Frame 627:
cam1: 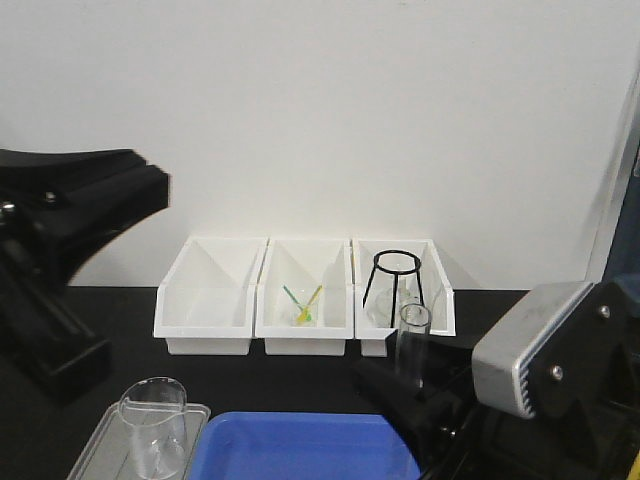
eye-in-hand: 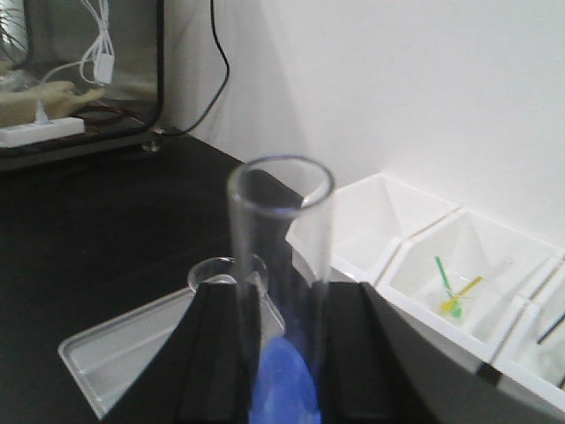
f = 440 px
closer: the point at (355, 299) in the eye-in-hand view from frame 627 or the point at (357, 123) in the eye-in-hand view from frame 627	The point at (355, 299) in the eye-in-hand view from frame 627.
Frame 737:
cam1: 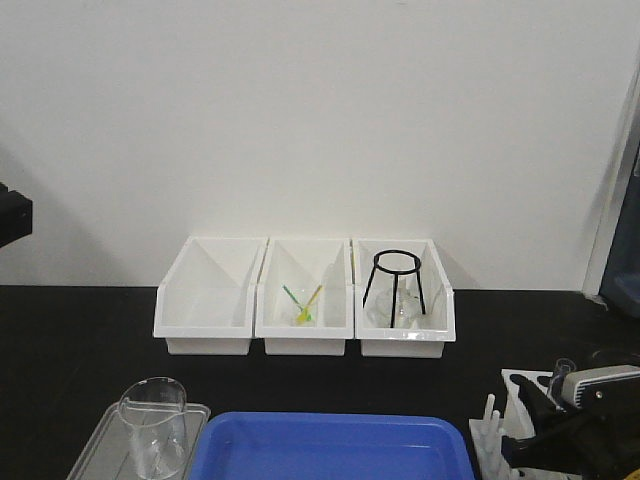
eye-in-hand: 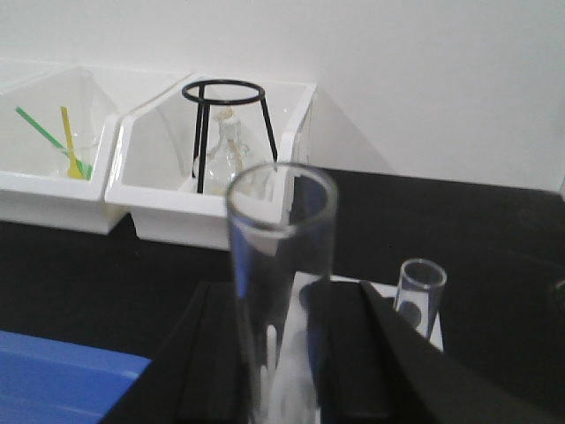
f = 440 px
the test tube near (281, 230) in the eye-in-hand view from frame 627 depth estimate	3.4 inches.
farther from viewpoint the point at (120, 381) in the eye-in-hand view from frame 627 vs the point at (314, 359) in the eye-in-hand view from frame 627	The point at (120, 381) in the eye-in-hand view from frame 627.
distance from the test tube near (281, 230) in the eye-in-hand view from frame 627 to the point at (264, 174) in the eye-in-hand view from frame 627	1.0 inches.
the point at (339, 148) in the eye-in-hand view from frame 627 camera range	33.6 inches.
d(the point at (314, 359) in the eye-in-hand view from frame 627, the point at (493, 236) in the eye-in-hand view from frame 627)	26.1 inches.
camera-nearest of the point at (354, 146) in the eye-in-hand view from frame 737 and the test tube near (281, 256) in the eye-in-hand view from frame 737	The test tube near (281, 256) in the eye-in-hand view from frame 737.
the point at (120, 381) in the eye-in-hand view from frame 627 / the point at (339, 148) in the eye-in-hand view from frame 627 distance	22.0 inches.
